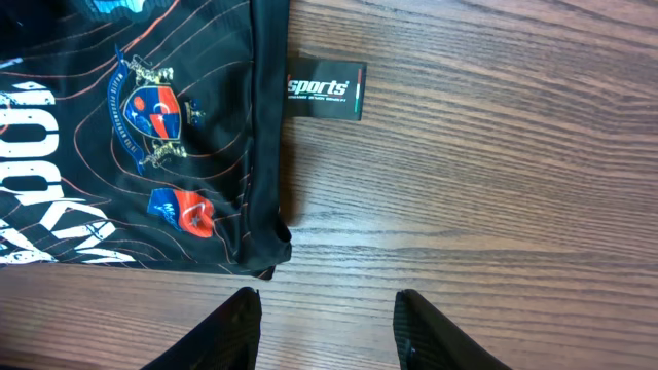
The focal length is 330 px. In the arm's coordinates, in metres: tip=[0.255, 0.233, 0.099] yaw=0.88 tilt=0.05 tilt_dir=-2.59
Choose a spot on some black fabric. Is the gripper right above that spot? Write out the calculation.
Black fabric: pixel (175, 212)
Where the gripper would land: (336, 170)
Gap right in the picture ≈ -0.089 m
Gap up in the picture ≈ -0.019 m
Picture right, in the arm's axes = (cos(yaw), sin(yaw)) = (cos(0.88), sin(0.88)) = (0.637, 0.771)
Picture up, in the arm's axes = (-sin(yaw), cos(yaw)) = (-0.771, 0.637)
Move = gap right × picture right + gap up × picture up = -0.089 × (0.637, 0.771) + (-0.019) × (-0.771, 0.637) = (-0.042, -0.081) m
Goal = tip + move = (0.255, 0.233) + (-0.042, -0.081) = (0.213, 0.152) m
Distance to move = √((-0.042)² + (-0.081)²) = 0.091 m
Lined up (within 0.02 m)? 0.091 ≥ 0.02, so no
